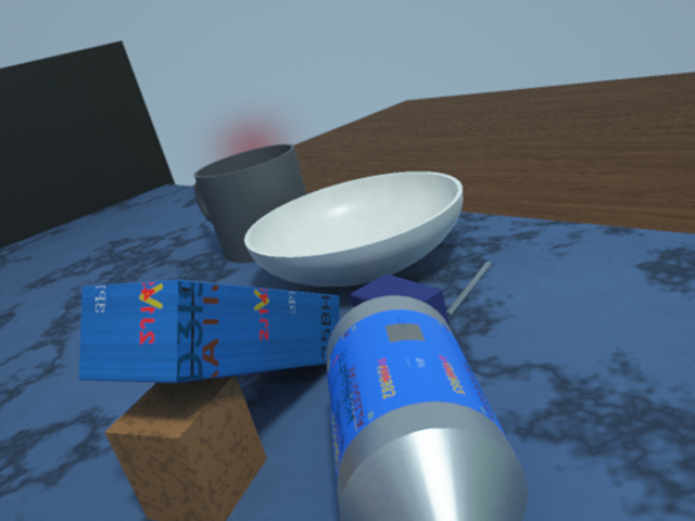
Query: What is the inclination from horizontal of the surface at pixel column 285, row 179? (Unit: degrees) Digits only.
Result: 89
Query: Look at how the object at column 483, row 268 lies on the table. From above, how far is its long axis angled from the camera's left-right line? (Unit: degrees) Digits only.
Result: 57
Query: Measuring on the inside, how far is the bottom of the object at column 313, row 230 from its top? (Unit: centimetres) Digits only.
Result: 4.5
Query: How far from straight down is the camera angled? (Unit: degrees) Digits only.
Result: 68
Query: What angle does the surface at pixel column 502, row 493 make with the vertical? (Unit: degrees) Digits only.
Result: 24
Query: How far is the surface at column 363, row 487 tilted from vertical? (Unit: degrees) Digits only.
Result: 36
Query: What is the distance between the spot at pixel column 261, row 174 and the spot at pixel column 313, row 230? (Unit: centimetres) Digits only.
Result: 6.8
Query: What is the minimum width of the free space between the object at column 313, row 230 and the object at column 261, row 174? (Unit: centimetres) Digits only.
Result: 1.7
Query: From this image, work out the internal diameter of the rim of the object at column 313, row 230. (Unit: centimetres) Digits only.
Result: 16.6
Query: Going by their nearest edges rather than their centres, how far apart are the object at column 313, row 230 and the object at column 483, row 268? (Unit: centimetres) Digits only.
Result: 3.4
